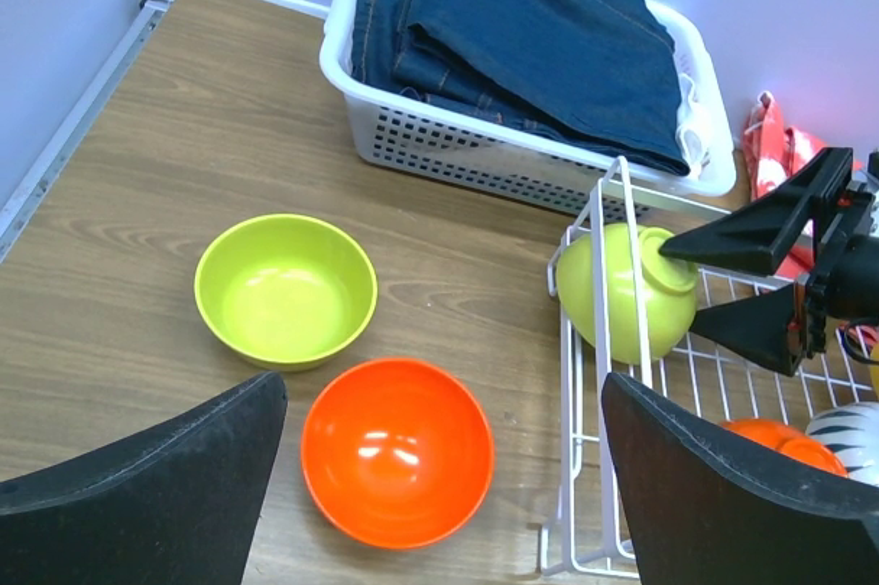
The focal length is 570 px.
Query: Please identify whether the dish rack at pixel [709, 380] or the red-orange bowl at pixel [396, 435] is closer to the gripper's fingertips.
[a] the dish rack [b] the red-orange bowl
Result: b
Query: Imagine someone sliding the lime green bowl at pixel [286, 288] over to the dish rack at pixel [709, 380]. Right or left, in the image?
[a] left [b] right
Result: b
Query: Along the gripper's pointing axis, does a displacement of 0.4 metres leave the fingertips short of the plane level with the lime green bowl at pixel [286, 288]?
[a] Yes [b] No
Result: b
